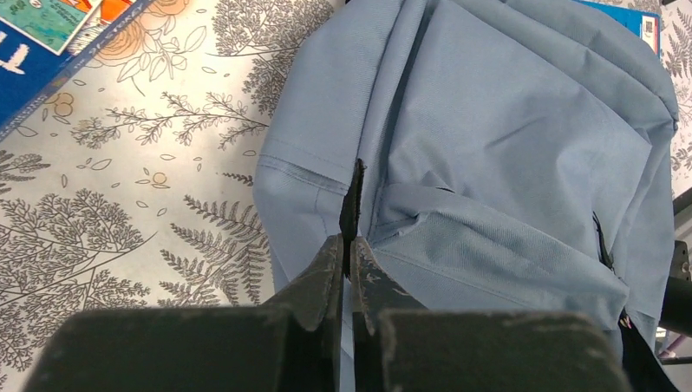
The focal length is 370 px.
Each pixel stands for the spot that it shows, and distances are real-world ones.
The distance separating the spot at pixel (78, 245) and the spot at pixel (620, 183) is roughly 39.7 centimeters.
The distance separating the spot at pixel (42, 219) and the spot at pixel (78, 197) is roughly 2.1 centimeters.
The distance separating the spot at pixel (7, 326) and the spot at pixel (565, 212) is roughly 36.3 centimeters.
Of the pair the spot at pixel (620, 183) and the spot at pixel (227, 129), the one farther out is the spot at pixel (620, 183).
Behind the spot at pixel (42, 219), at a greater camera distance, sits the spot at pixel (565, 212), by 5.7 centimeters.
